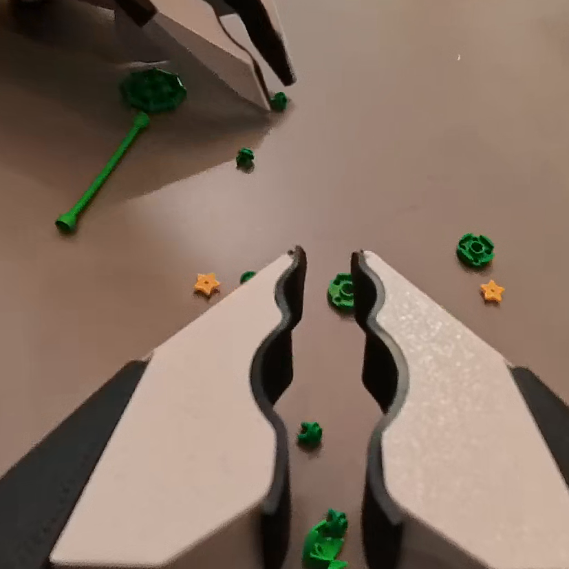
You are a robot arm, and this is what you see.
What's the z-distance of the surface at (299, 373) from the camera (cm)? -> 20.1 cm
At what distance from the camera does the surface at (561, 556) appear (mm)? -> 61 mm
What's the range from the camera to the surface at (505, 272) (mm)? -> 232 mm
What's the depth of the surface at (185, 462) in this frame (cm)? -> 7.7 cm
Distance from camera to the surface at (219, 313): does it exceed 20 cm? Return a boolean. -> False
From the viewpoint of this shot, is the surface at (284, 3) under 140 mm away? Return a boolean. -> False
